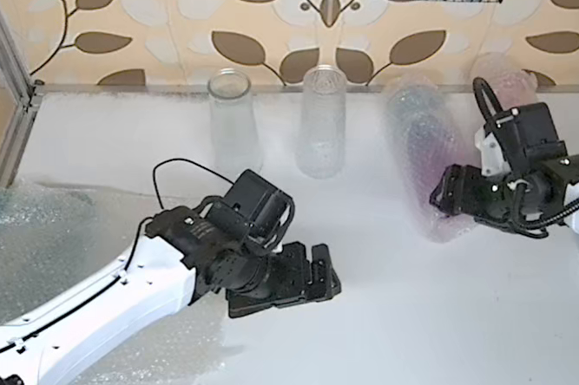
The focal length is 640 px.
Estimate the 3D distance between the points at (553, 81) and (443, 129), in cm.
36.7
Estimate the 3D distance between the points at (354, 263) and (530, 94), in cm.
43.8
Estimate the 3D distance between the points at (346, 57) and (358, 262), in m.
0.403
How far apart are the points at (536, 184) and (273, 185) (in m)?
0.277
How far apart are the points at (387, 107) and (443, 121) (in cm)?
11.8
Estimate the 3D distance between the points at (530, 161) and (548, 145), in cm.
3.0
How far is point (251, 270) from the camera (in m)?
0.676
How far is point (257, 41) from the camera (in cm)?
118.6
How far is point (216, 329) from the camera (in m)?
0.916
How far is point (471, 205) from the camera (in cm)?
82.6
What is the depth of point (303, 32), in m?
1.165
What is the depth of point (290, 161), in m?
1.113
